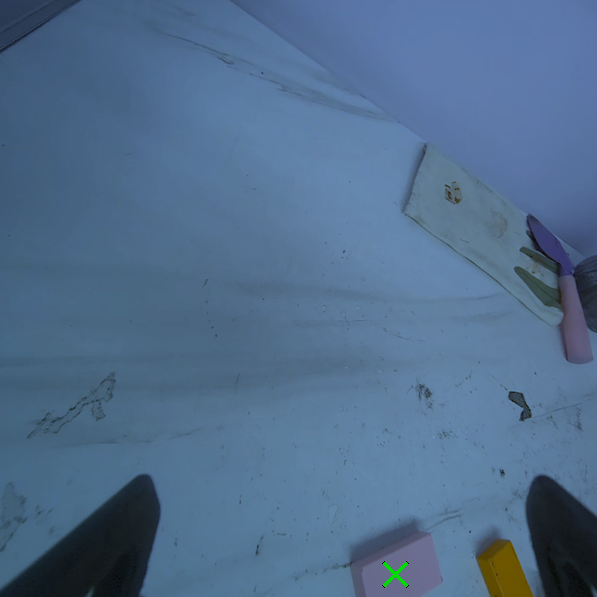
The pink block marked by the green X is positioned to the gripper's right.
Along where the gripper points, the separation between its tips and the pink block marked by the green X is 0.076 m.
